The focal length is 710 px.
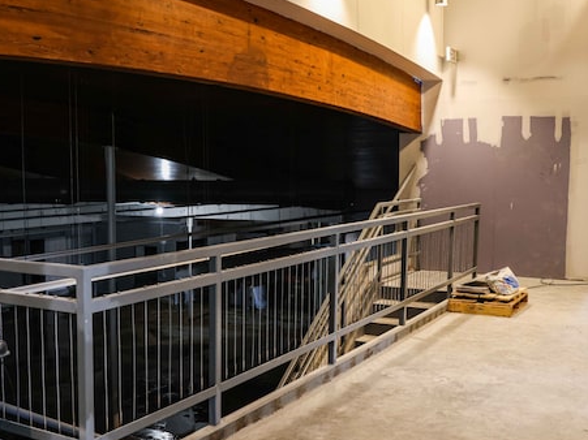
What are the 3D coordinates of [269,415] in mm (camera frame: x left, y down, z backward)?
(156, 1221, -4352)

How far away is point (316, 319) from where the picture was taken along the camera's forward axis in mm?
5843

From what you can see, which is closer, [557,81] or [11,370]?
[11,370]

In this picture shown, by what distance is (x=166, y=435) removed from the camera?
742 cm

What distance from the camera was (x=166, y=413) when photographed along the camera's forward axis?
3455 mm

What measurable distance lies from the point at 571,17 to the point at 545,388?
6.75 meters

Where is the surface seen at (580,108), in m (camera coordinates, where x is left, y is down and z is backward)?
(-3.94, -1.53, -10.21)

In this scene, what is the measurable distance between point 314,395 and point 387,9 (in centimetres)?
523

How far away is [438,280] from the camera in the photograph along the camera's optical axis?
27.3 feet

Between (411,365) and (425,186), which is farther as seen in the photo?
(425,186)

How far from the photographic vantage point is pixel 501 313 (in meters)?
7.75

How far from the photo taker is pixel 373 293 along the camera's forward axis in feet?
25.6

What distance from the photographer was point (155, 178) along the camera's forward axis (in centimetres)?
1378

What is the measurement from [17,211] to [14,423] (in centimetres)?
804

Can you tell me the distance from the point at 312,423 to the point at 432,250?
663cm

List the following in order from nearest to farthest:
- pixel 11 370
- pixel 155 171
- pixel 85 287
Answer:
pixel 85 287, pixel 11 370, pixel 155 171

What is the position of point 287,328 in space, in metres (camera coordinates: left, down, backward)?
(0.09, 1.35, -8.70)

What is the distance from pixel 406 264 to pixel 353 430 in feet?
8.91

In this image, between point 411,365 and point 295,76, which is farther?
point 295,76

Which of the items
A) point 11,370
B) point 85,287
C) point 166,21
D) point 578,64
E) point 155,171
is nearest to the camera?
point 85,287

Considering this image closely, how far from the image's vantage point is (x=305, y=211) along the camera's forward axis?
16056mm

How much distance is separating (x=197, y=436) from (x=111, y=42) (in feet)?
8.88

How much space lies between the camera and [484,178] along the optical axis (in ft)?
35.1
